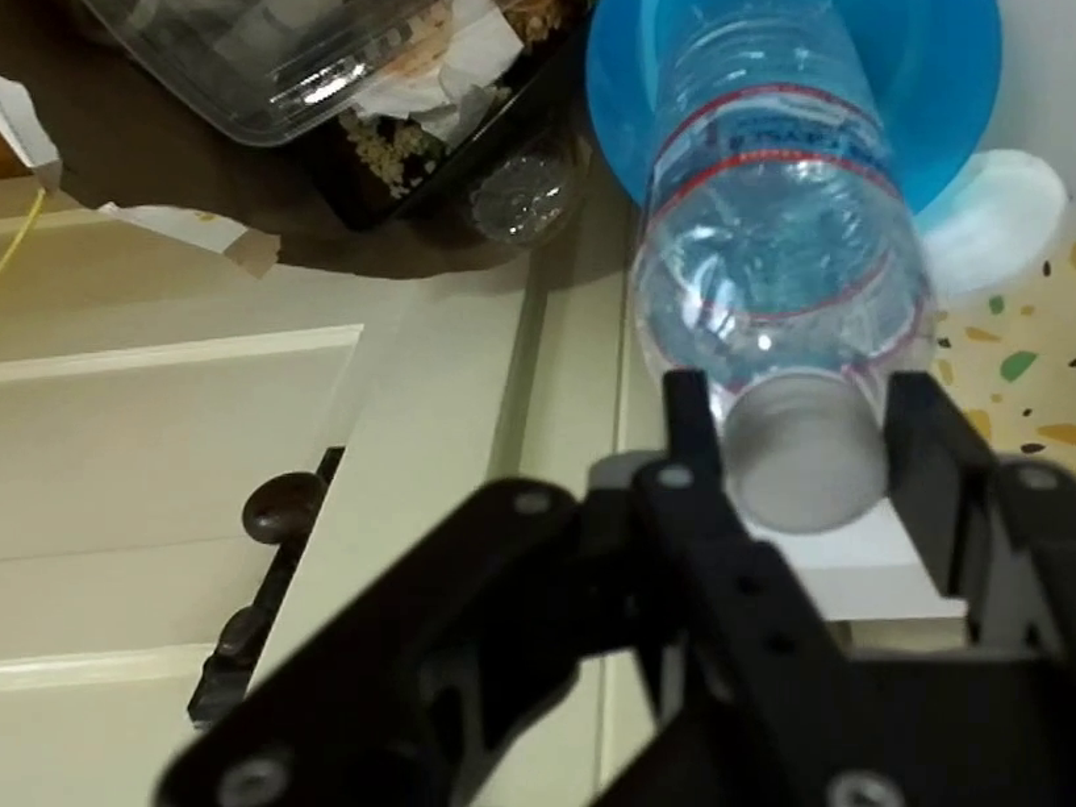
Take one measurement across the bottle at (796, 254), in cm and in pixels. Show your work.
Real size ≈ 5.8 cm
Edge pixels: (632, 306), (911, 218)
Size in pixels = √((911 - 632)² + (306 - 218)²) = 293 px
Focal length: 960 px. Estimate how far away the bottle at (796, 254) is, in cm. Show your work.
Depth = focal length × real size / size in pixels = 960 × 5.8 / 293 = 19.0 cm
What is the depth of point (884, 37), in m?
0.314
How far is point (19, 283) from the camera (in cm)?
112.9
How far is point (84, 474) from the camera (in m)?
0.798
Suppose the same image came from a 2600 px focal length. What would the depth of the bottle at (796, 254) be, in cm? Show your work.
Depth = focal length × real size / size in pixels = 2600 × 5.8 / 293 = 51.5 cm
